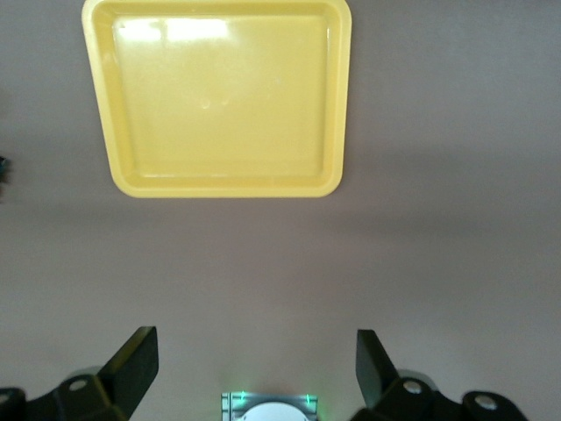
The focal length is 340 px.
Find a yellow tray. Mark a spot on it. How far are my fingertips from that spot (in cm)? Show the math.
Where the fingertips would meet: at (260, 335), depth ≈ 16.4 cm
Yellow tray: at (219, 189), depth ≈ 50.3 cm
Ahead = object depth - fingertip depth = 50.3 - 16.4 = 33.9 cm
Right of the fingertips ≈ -8.3 cm
Down from the fingertips ≈ -9.4 cm
Total distance = √(ahead² + right² + down²) = √(33.9² + (-8.3)² + (-9.4)²) = 36.1 cm
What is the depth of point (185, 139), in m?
0.497
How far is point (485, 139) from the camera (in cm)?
49.7
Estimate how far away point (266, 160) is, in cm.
51.1
